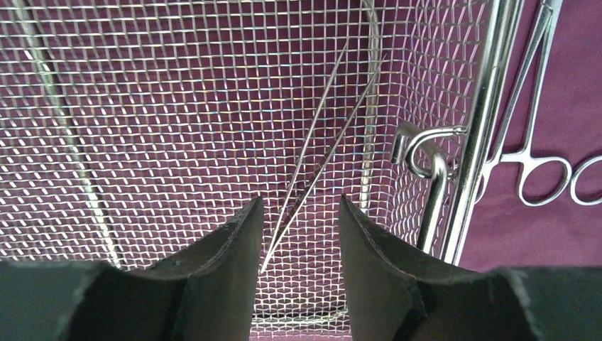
[request] lateral delta fingertips to the instrument at 542,35
(in mm) Roughly is fine. Say it as you would aloud.
[reply] Right by one hundred eight millimetres
[request] Does the TCP fall short of the instrument at 542,35 after 100 millimetres along its heading?
[reply] Nope
